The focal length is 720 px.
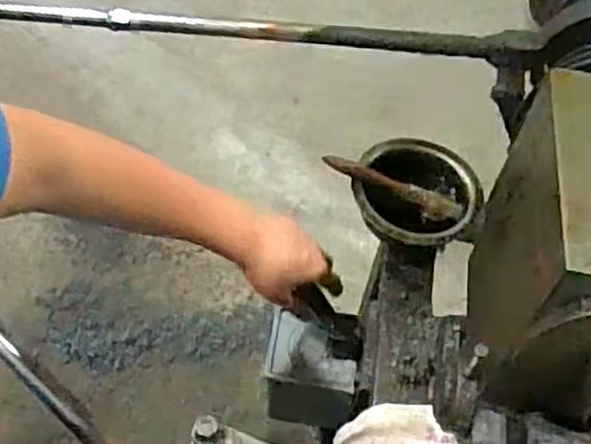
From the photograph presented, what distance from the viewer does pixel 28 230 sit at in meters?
1.62

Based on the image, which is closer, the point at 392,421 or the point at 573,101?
the point at 573,101

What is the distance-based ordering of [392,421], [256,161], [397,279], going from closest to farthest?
[392,421] < [397,279] < [256,161]

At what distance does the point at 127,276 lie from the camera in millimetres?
1554

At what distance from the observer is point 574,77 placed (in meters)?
0.50

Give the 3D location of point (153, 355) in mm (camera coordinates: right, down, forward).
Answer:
(-284, 267, 1435)

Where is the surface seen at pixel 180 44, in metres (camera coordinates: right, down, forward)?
(-0.320, -0.492, 1.990)

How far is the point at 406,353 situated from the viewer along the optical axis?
27.59 inches

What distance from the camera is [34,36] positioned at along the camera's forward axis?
6.194 feet

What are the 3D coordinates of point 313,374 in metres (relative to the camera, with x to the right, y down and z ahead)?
(0.018, 0.155, 0.736)

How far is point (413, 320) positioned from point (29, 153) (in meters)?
0.42

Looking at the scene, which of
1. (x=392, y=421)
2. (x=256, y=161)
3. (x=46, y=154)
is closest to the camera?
(x=46, y=154)

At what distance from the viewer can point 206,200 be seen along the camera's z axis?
1.889 ft

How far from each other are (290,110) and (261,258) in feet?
4.49

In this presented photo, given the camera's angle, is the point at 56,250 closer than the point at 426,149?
No

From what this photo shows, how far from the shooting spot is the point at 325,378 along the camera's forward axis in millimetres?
734

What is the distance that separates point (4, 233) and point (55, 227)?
0.11 m

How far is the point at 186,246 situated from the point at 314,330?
2.986ft

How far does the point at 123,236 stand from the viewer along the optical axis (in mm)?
1631

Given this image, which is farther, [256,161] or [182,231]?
[256,161]

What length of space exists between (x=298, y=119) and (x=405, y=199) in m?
1.22

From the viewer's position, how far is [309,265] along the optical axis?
0.64 meters

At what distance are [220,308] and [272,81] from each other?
760mm
